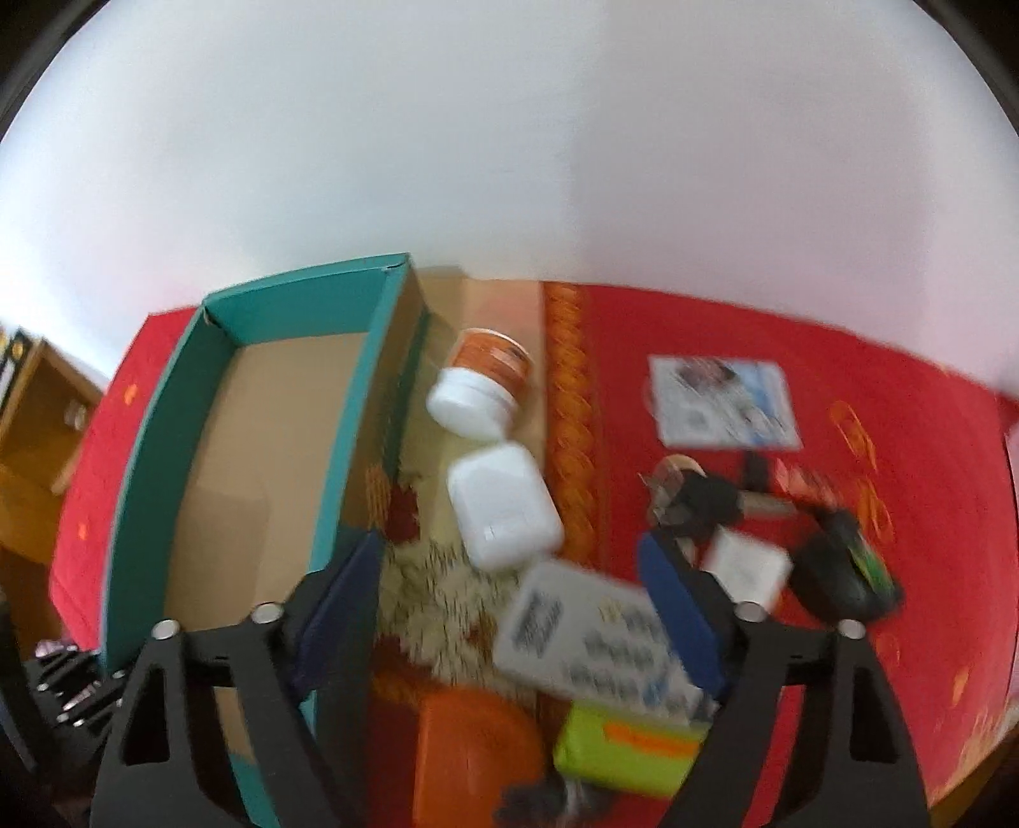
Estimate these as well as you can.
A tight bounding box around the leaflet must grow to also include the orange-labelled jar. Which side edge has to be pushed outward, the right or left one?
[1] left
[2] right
[1] left
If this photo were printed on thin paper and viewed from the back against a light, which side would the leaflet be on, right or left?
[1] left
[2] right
[1] left
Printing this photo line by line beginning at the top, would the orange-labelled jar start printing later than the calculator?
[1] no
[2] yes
[1] no
